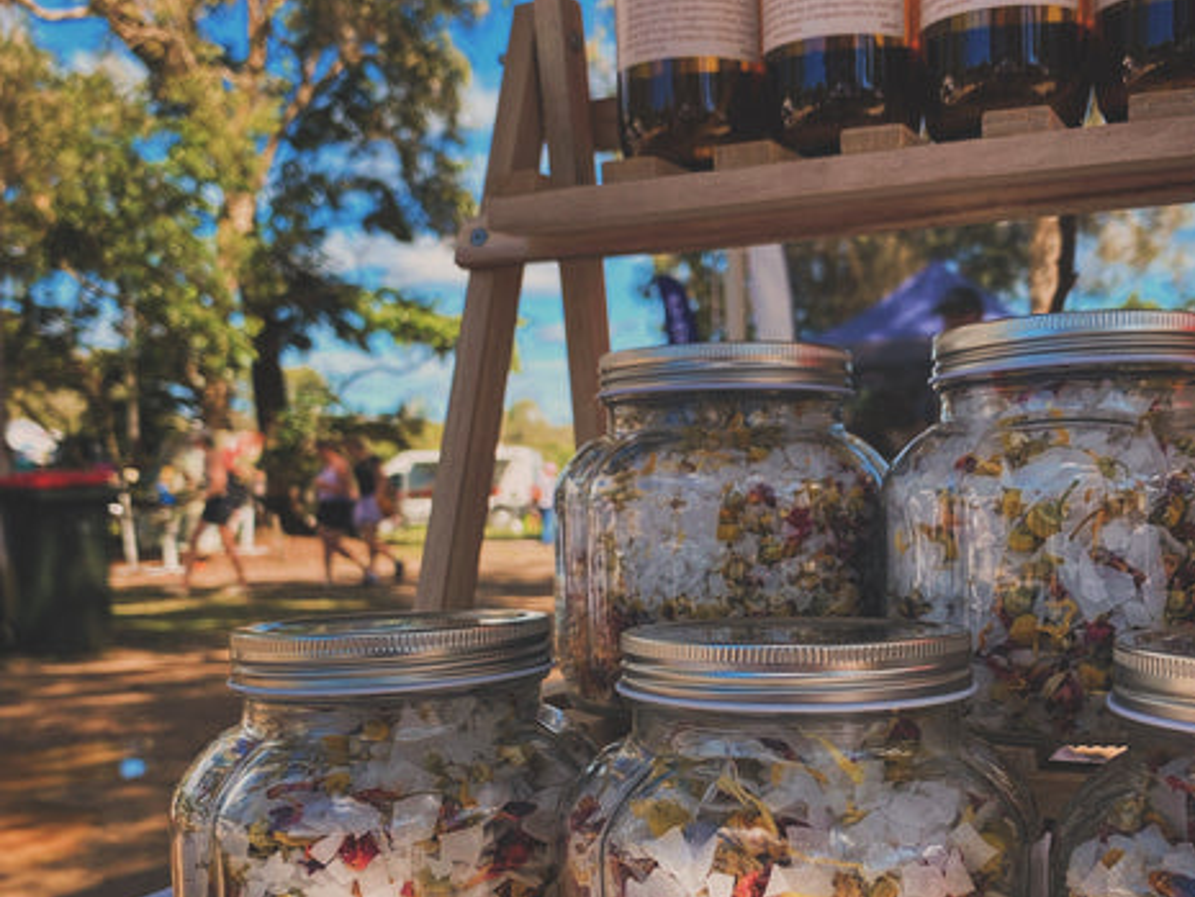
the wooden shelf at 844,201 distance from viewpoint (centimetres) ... 77.4
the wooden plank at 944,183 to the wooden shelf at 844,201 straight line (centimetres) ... 5.6
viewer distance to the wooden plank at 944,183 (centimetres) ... 73.0
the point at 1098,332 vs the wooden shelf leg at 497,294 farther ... wooden shelf leg at 497,294
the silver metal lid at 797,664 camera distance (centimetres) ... 63.0
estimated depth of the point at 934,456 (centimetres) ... 74.2
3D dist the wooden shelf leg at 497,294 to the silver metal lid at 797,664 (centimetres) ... 33.7
